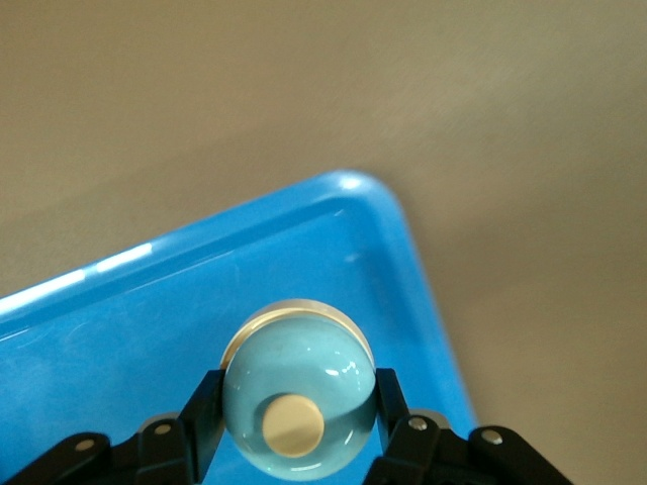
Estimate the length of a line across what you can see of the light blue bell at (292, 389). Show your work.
Real span ≈ 5.3 cm
Opposite edges: (223, 391), (374, 388)
Apparent span = √((374 - 223)² + (391 - 388)²) = 151 px
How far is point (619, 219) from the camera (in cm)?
27.0
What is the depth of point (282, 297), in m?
0.26
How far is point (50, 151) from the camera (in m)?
0.24
